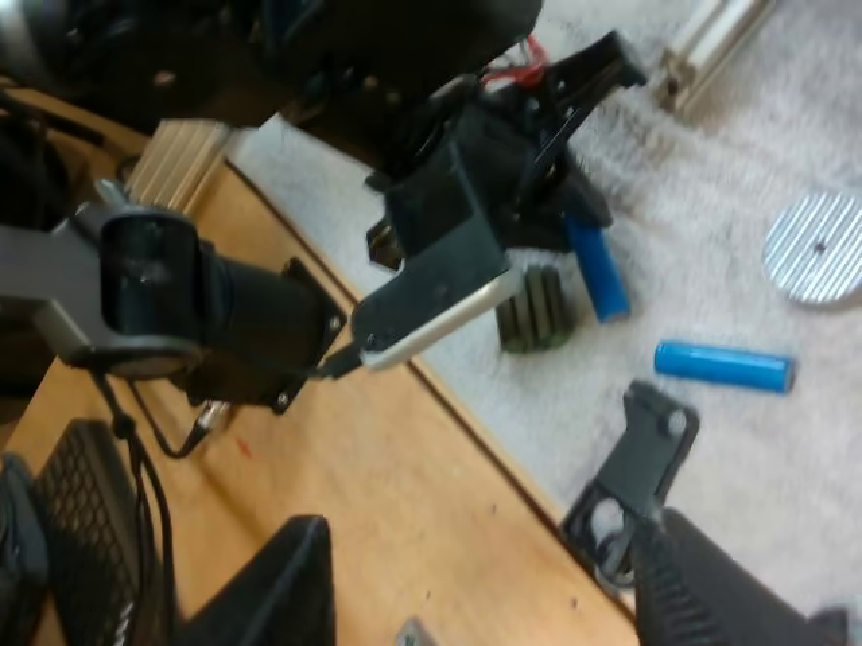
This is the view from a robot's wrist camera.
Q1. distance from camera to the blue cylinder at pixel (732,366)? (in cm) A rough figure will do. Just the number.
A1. 40

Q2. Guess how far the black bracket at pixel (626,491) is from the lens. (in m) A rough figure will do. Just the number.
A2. 0.42

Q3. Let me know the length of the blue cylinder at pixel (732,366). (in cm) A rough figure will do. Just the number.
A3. 7

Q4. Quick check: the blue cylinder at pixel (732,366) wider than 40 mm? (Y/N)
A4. N.

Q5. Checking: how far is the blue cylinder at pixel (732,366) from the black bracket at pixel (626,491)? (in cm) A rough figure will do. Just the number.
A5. 8

